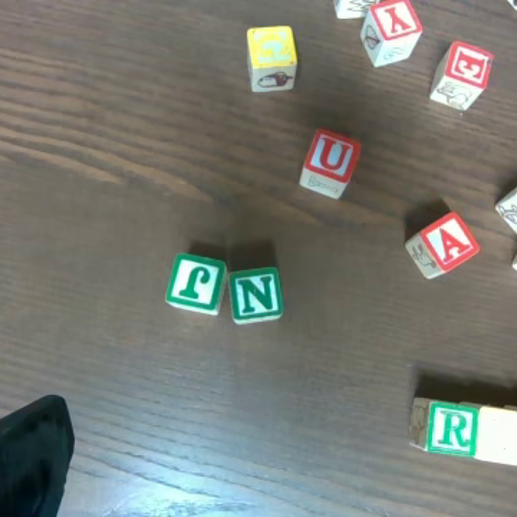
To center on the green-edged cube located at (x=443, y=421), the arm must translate right.
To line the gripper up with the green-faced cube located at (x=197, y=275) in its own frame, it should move 5.6 cm to the left and 5.6 cm down.
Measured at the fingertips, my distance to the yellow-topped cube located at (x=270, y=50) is 27.2 cm.
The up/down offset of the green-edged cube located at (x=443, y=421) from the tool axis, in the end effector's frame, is 13.1 cm down.
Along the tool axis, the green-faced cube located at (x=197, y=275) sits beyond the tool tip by 17.0 cm.
